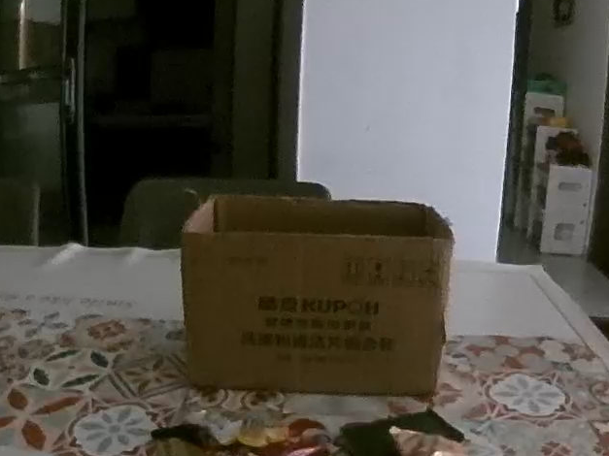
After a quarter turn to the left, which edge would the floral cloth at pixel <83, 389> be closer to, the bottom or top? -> bottom
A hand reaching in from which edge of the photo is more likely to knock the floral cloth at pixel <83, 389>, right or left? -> left
